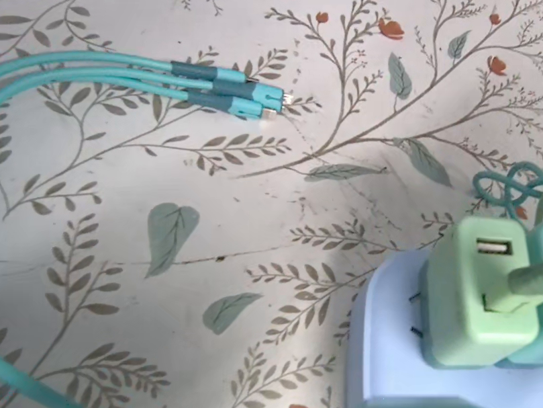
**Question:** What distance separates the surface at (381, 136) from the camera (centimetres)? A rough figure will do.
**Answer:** ~24 centimetres.

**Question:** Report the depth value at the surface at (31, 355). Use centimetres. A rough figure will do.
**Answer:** ~19 centimetres.

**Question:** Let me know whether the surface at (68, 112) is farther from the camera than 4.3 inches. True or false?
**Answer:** True.

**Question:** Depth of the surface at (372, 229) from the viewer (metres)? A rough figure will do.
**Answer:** ~0.22 metres.

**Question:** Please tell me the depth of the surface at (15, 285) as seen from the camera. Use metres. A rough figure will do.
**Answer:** ~0.20 metres.

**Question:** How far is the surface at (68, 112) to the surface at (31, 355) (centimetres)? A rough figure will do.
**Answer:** ~10 centimetres.

